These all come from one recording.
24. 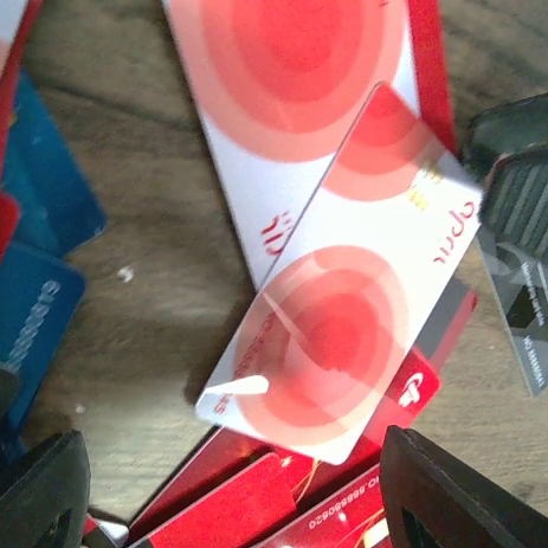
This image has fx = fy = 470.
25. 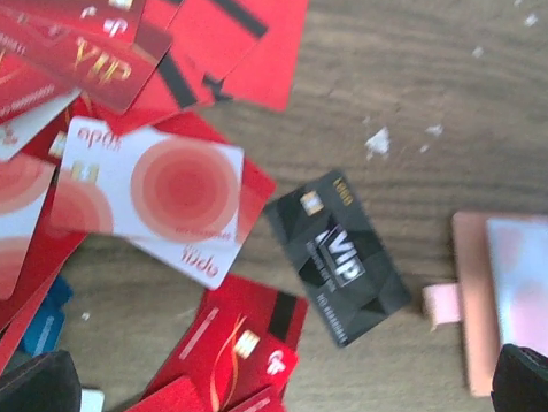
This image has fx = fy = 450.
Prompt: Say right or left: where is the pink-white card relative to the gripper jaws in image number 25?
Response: Left.

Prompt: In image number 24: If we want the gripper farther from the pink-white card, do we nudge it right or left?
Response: Left.

